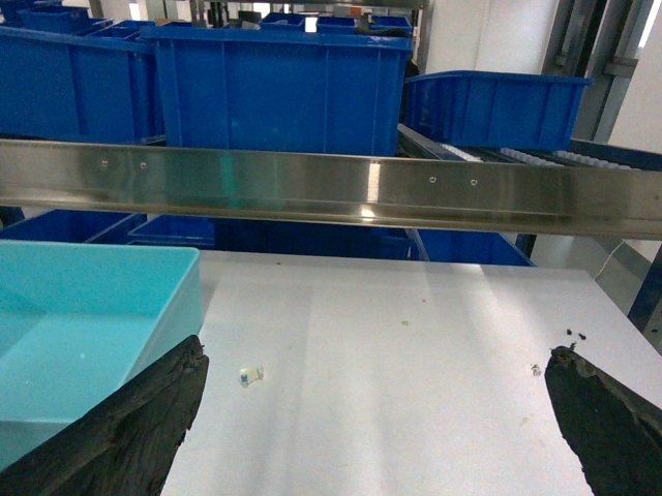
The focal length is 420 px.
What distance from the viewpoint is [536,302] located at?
605 millimetres

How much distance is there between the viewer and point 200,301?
0.498 m

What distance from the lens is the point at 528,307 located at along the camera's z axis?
0.593 metres

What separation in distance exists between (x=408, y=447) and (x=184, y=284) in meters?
0.276

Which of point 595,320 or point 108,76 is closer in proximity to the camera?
point 595,320

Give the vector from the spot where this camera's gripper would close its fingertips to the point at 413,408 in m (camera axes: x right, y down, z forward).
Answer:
(0.067, 0.133, 0.323)

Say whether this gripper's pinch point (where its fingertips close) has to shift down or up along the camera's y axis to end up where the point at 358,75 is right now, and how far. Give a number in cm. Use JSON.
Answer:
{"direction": "up", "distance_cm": 26.3}

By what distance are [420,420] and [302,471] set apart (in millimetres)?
127

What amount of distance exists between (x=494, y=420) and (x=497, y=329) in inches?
6.11

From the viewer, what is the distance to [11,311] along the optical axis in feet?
1.693

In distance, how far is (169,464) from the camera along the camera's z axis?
8.6cm

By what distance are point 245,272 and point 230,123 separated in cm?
21.5

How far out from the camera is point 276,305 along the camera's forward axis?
556 mm

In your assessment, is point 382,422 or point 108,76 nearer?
point 382,422

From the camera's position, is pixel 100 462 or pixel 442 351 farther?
pixel 442 351

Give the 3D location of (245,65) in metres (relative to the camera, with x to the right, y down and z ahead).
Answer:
(-0.123, -0.253, 0.545)

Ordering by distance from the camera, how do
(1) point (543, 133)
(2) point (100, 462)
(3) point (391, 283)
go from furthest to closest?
(1) point (543, 133) → (3) point (391, 283) → (2) point (100, 462)

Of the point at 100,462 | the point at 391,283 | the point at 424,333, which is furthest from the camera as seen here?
the point at 391,283

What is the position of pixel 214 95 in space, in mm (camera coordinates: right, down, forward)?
(-169, -220, 562)

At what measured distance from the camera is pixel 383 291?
1.966 feet

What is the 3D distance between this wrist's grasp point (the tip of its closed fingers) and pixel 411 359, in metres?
0.404

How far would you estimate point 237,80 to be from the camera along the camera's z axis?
553 mm

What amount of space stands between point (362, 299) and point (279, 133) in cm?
26.0

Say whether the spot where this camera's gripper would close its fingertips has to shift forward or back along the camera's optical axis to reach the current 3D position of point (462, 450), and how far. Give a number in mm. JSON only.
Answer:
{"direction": "forward", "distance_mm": 283}

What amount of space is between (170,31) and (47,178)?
0.275 meters

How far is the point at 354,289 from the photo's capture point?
599 mm

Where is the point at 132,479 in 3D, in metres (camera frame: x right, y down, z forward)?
(-0.036, 0.039, 0.072)
